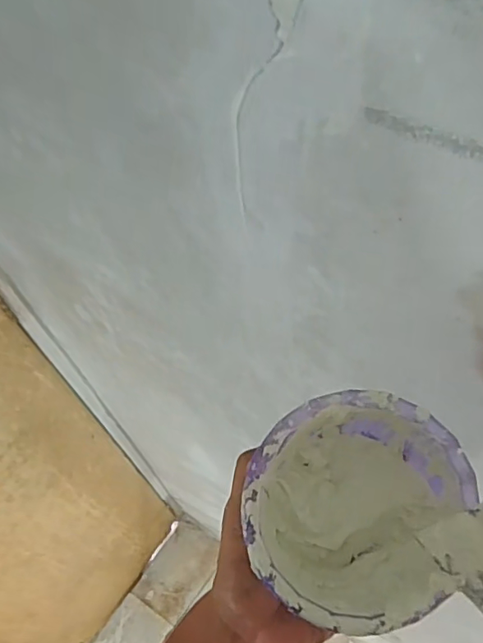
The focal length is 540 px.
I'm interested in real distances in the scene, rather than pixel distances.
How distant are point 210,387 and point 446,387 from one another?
1.512ft

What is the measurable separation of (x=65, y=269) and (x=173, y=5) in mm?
590

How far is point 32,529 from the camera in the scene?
156.9 cm

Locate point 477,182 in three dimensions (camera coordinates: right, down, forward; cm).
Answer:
(12.6, -7.1, 29.1)

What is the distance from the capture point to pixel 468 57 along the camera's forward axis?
0.829ft

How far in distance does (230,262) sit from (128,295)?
0.959 feet

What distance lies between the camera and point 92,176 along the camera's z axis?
58.9 cm

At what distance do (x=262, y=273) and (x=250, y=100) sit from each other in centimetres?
16.1

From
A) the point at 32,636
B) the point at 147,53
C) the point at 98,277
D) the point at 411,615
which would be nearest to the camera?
the point at 411,615

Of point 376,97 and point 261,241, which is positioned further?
point 261,241

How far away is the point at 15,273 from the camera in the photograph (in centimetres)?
109.6

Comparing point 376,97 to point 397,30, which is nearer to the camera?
point 397,30

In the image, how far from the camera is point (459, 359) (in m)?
0.396

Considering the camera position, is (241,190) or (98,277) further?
(98,277)

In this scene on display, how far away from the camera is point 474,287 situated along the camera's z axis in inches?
13.46

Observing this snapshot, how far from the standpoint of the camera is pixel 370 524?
1.057 feet

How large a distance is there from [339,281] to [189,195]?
15.0 cm

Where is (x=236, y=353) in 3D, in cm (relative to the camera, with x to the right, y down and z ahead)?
(-0.4, 4.4, 68.5)

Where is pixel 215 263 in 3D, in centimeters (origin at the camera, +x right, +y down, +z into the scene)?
(-2.2, -5.0, 53.3)

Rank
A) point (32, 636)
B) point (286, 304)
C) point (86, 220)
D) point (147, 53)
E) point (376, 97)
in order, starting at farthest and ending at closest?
point (32, 636)
point (86, 220)
point (286, 304)
point (147, 53)
point (376, 97)

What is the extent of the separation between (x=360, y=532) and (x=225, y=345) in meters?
0.397

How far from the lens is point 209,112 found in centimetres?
39.4

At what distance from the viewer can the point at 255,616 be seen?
0.967 ft
